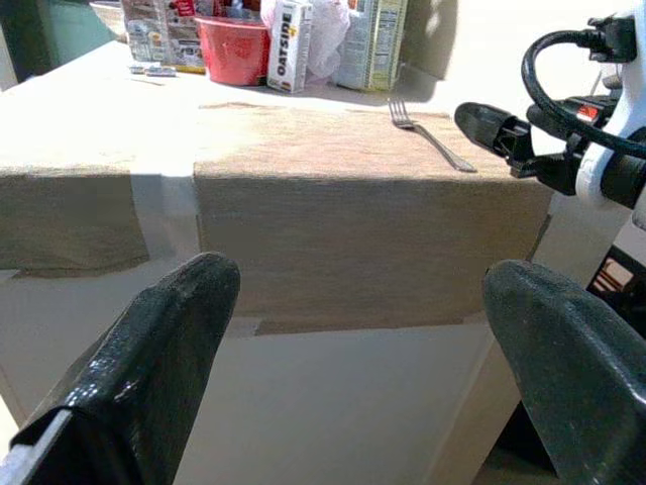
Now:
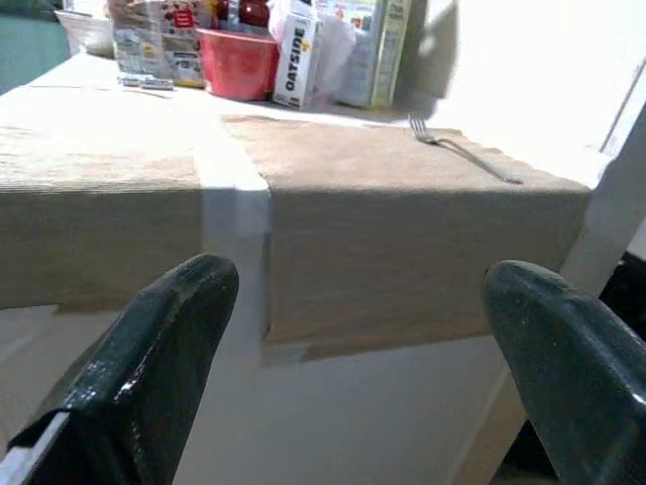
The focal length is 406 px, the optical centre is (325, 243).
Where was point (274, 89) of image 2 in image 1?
[267, 74]
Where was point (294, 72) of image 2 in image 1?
[284, 57]
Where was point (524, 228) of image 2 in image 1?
[475, 218]
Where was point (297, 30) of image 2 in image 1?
[284, 15]
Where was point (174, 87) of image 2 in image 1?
[177, 73]
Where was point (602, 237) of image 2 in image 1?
[576, 231]
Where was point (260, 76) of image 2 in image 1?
[254, 61]
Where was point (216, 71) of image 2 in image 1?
[212, 58]
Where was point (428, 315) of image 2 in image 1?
[378, 300]
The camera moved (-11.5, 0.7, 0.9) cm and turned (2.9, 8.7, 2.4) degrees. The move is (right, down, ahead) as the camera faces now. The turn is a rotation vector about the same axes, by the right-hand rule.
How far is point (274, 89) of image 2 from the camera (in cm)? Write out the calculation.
Same point in image 1: (267, 74)
Lens distortion: small
Without the rotation = (267, 74) rotated by (-2.9, -8.7, -2.4) degrees = (197, 96)
Shift in x = 197 − 274 = -77 px
Pixels from centre = 197 − 325 = -128 px
Depth = (focal length × move right − pixels from centre × move ahead) / shift = (406 × (-11.5) − (-128) × 0.9) / (-77) = (-4669 − (-115.2)) / (-77) = -4553.8 / (-77) = 59.1 cm
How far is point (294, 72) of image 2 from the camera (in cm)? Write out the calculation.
Same point in image 1: (284, 57)
Lens distortion: small
Without the rotation = (284, 57) rotated by (-2.9, -8.7, -2.4) degrees = (214, 80)
Shift in x = 214 − 294 = -80 px
Pixels from centre = 214 − 325 = -111 px
Depth = (focal length × move right − pixels from centre × move ahead) / shift = (406 × (-11.5) − (-111) × 0.9) / (-80) = (-4669 − (-99.9)) / (-80) = -4569.1 / (-80) = 57.1 cm
